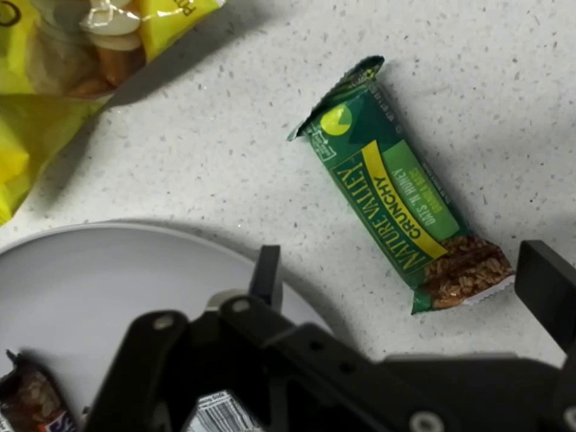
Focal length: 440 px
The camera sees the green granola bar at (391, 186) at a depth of 201 millimeters.
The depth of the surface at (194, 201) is 237 millimeters.
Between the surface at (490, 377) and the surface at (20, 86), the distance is 196 millimeters.
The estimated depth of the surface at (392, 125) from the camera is 192 millimeters.
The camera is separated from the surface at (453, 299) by 217 millimeters.
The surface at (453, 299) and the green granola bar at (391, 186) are 68 millimeters apart.
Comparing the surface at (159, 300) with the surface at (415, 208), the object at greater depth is the surface at (159, 300).
